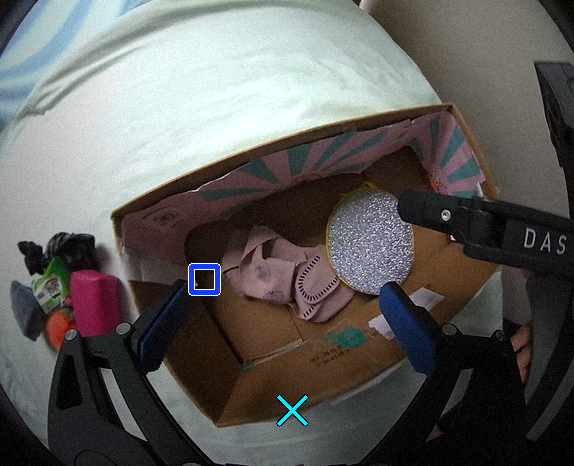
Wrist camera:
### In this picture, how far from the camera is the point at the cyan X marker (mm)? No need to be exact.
Along the camera's viewing axis, the point at the cyan X marker is 102 mm out.

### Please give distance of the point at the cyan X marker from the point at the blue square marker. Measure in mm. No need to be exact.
The estimated distance from the point at the blue square marker to the point at the cyan X marker is 138 mm.

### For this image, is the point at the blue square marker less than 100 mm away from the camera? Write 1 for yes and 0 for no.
0

